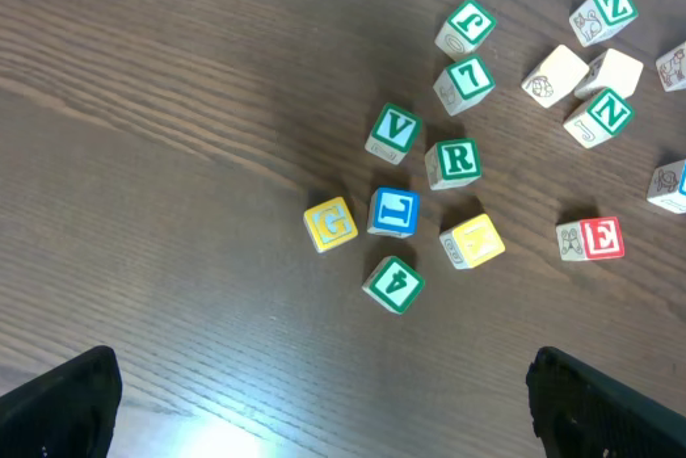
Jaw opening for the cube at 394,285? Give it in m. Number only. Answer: 0.034
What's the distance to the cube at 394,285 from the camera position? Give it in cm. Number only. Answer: 29.9
